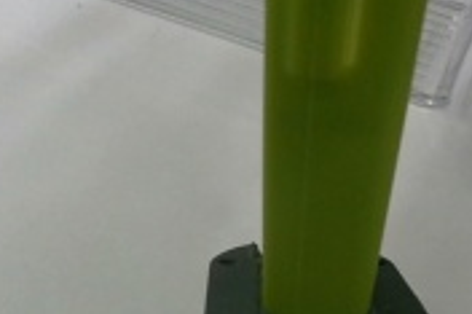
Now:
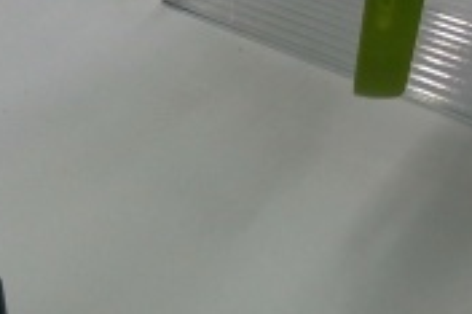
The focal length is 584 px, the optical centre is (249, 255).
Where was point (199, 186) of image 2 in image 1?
[38, 165]
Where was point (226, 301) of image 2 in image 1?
[76, 297]
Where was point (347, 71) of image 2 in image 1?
[200, 23]
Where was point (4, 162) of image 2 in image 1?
out of view
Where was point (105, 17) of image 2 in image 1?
out of view
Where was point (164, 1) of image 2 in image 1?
out of view
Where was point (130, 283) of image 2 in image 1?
out of view
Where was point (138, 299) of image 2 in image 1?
out of view
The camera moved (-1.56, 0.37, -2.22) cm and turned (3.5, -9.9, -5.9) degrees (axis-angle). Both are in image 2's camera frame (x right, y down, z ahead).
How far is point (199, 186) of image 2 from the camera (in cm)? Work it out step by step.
Match in image 1: (38, 165)
Lens distortion: small
Without the rotation = (38, 165) rotated by (-3.5, 9.9, 5.9) degrees = (155, 189)
Shift in x = 155 − 199 = -44 px
Pixels from centre = 155 − 249 = -94 px
Depth = (focal length × move right − pixels from centre × move ahead) / shift = (584 × (-1.56) − (-94) × (-2.22)) / (-44) = (-911.04 − 208.68) / (-44) = -1119.72 / (-44) = 25.4 cm
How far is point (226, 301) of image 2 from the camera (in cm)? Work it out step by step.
Match in image 1: (76, 297)
Lens distortion: small
Without the rotation = (76, 297) rotated by (-3.5, 9.9, 5.9) degrees = (176, 319)
Shift in x = 176 − 226 = -50 px
Pixels from centre = 176 − 249 = -73 px
Depth = (focal length × move right − pixels from centre × move ahead) / shift = (584 × (-1.56) − (-73) × (-2.22)) / (-50) = (-911.04 − 162.06) / (-50) = -1073.1 / (-50) = 21.5 cm
